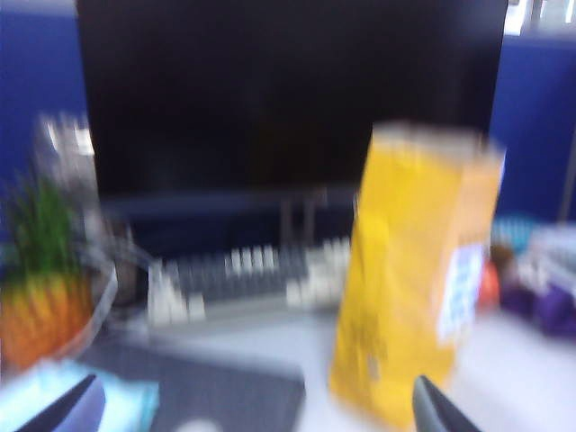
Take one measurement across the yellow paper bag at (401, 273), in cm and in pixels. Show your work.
True size ≈ 13.1 cm
Endpoints: (350, 263), (477, 288)
Size in the image = √((477 - 350)² + (288 - 263)²) = 129 px
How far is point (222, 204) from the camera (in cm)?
58.8
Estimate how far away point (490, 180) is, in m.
0.345
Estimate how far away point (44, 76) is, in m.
0.598
